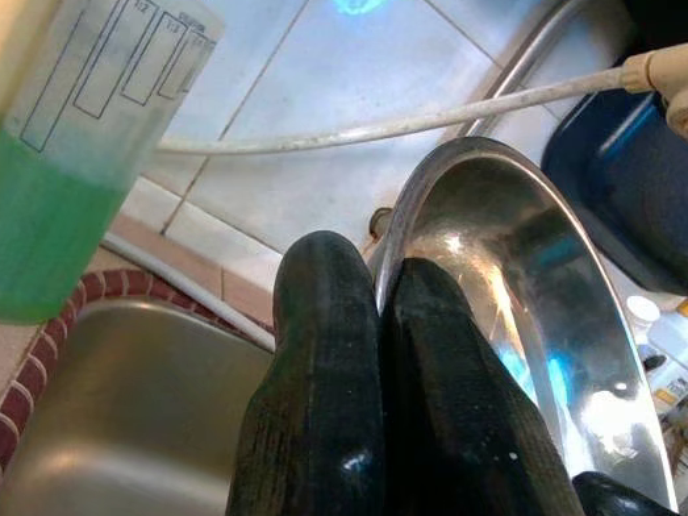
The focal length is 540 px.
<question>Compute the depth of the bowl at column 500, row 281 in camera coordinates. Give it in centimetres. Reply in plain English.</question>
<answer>The bowl at column 500, row 281 appears at a camera distance of 20.5 cm.</answer>
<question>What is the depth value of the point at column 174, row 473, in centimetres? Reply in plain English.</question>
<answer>Along the camera's viewing axis, the point at column 174, row 473 is 41.7 cm out.</answer>
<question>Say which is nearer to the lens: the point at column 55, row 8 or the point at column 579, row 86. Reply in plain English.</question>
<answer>Measured from the camera, the closer of the point at column 55, row 8 and the point at column 579, row 86 is the point at column 55, row 8.</answer>
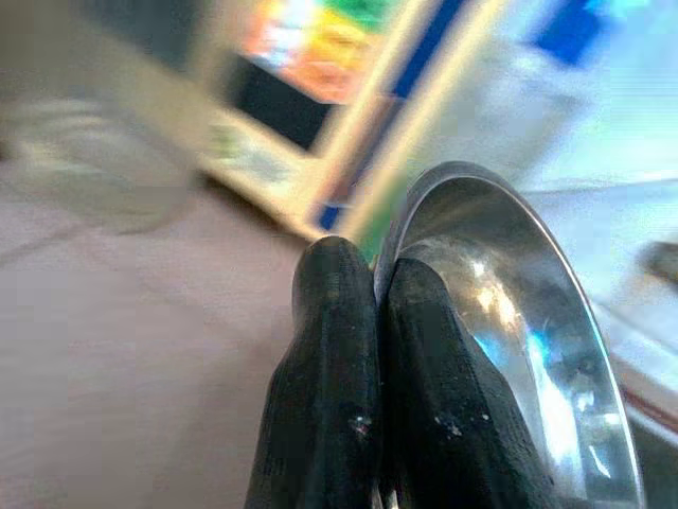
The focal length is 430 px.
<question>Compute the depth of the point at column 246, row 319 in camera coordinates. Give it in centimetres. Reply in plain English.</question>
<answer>The point at column 246, row 319 appears at a camera distance of 21.6 cm.</answer>
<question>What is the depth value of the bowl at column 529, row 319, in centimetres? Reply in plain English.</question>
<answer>Along the camera's viewing axis, the bowl at column 529, row 319 is 19.7 cm out.</answer>
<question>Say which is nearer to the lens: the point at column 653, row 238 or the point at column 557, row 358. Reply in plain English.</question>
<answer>Measured from the camera, the closer of the point at column 653, row 238 and the point at column 557, row 358 is the point at column 557, row 358.</answer>
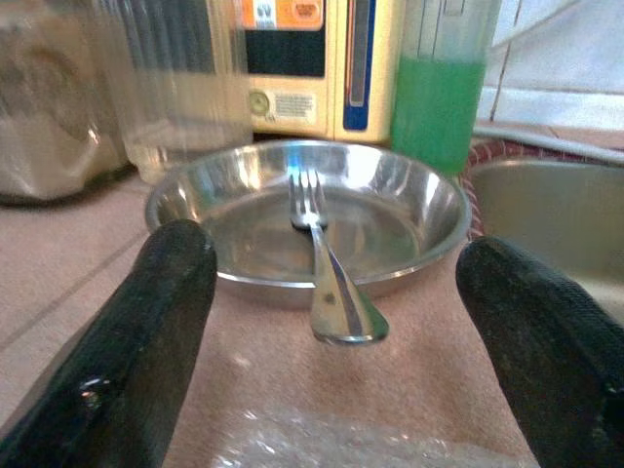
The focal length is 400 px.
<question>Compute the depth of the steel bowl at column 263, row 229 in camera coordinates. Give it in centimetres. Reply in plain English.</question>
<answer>The steel bowl at column 263, row 229 appears at a camera distance of 23.2 cm.</answer>
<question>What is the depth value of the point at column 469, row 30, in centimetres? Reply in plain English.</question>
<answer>Along the camera's viewing axis, the point at column 469, row 30 is 24.6 cm out.</answer>
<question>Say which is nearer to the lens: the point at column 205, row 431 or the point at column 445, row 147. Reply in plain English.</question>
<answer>Measured from the camera, the closer of the point at column 205, row 431 and the point at column 445, row 147 is the point at column 205, row 431.</answer>
